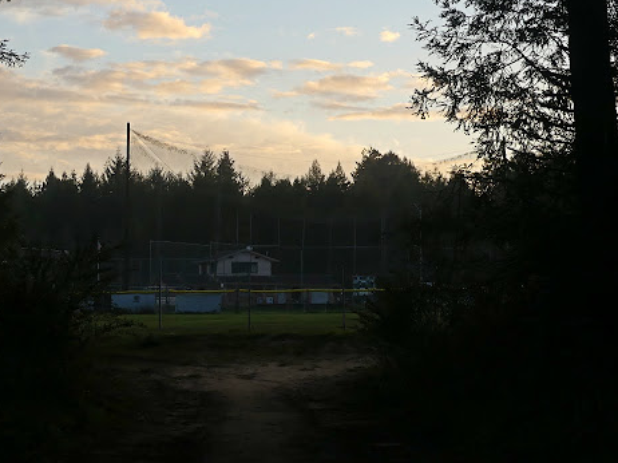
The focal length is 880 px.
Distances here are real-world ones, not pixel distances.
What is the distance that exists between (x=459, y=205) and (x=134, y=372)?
7.95 m

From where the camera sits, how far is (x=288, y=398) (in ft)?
44.8

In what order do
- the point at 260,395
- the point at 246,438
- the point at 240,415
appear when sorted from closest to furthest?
the point at 246,438, the point at 240,415, the point at 260,395

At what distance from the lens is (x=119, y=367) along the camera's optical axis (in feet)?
58.0

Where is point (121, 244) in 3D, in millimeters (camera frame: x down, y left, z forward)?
(185, 2715, 12787)

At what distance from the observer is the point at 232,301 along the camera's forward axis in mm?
47564

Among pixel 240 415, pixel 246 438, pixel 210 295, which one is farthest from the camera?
pixel 210 295

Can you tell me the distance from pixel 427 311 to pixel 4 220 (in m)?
6.64

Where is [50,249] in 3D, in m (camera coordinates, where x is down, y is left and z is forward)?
(0.27, 3.79, 12.96)

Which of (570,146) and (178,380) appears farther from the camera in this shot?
(178,380)

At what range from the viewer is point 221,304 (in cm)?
4341

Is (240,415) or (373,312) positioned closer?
(240,415)

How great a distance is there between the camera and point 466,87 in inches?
502

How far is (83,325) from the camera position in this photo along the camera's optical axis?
13.2 m

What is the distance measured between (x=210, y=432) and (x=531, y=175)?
16.4 feet

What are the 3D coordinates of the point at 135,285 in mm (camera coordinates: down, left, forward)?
(3376, 10779, 55060)

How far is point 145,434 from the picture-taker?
10144 mm

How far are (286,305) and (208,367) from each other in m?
27.5

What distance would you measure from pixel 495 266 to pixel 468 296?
1138mm

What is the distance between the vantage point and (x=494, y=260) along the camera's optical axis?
1132 centimetres

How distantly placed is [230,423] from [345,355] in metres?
10.7

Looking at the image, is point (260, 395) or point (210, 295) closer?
point (260, 395)

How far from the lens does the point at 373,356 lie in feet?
57.1
